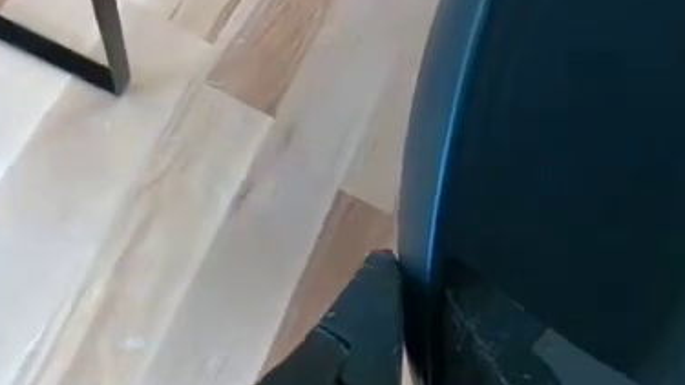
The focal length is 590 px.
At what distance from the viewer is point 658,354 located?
16.7cm

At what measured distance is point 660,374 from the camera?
16.6 cm

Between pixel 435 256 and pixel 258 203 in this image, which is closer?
pixel 435 256

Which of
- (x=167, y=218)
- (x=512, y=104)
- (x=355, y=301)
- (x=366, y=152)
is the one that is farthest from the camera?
(x=366, y=152)

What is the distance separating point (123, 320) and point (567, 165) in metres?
0.196

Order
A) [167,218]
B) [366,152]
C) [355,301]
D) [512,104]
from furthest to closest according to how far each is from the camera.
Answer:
[366,152]
[167,218]
[512,104]
[355,301]

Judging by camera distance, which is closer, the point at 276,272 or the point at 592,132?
the point at 592,132

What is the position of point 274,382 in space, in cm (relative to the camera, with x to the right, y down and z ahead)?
(-0.7, 2.0, 6.3)

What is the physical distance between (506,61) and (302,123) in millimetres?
191

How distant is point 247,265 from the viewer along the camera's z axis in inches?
10.89

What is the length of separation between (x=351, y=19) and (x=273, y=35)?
0.048 m

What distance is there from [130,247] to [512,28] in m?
0.202

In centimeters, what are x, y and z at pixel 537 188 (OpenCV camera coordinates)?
(4.5, -0.1, 13.5)

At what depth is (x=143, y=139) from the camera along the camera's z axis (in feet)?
0.916

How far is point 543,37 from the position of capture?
0.127 metres

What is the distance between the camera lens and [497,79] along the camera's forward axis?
0.121 m

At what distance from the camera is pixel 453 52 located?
91 mm

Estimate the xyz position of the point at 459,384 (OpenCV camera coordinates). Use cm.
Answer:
(1.6, 2.5, 7.8)

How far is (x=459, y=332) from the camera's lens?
0.077 metres

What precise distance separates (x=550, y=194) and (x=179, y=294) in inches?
7.10

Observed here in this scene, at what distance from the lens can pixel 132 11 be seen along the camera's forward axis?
11.61 inches

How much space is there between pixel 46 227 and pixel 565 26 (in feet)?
0.734

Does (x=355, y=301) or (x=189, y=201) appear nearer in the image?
(x=355, y=301)
